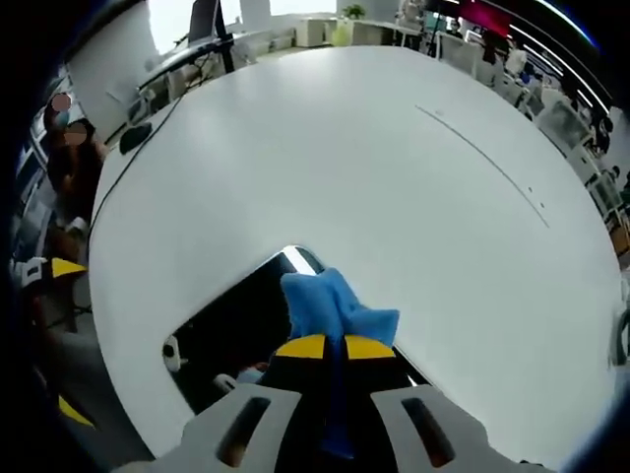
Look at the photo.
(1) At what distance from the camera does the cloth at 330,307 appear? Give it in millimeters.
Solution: 110 mm
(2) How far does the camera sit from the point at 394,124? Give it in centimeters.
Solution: 24.2 cm
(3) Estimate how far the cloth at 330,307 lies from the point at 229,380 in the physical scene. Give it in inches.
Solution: 3.8 in
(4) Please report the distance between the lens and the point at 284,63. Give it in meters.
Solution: 0.384 m
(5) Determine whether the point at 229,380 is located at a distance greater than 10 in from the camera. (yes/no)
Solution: No
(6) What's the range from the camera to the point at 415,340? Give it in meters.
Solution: 0.131 m
